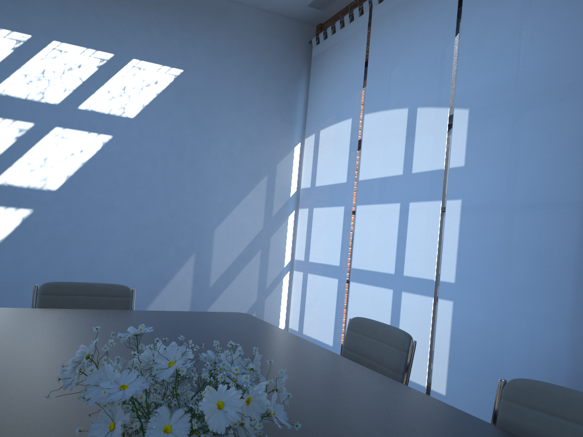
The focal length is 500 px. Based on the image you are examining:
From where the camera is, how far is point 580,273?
286 cm

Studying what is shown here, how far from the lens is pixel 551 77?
3130 mm

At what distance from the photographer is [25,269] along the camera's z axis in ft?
16.4

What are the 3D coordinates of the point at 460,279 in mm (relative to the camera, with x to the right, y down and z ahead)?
(1233, 299, 3672)

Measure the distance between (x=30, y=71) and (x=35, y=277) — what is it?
2034 millimetres

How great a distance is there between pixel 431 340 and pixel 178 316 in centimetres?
281

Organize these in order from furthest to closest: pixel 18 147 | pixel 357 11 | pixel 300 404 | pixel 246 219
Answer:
pixel 246 219, pixel 357 11, pixel 18 147, pixel 300 404

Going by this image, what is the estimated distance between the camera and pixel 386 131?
183 inches

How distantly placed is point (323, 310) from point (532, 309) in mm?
2593

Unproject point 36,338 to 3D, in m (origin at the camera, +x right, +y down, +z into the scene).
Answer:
(-0.97, 0.38, 1.92)

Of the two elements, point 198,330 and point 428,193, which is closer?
point 198,330

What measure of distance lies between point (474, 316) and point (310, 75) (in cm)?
392

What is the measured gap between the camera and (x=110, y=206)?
5323 mm

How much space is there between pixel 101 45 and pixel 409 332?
4192 mm

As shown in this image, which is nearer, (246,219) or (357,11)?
(357,11)

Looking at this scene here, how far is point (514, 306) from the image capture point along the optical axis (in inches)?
127

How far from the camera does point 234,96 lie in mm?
5880

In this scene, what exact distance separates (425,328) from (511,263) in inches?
37.7

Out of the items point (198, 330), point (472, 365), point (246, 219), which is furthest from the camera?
point (246, 219)

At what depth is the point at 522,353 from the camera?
10.3 ft

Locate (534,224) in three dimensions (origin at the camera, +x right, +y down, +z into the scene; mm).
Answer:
(1518, -89, 3154)

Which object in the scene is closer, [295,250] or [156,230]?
[156,230]

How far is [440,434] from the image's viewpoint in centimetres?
126
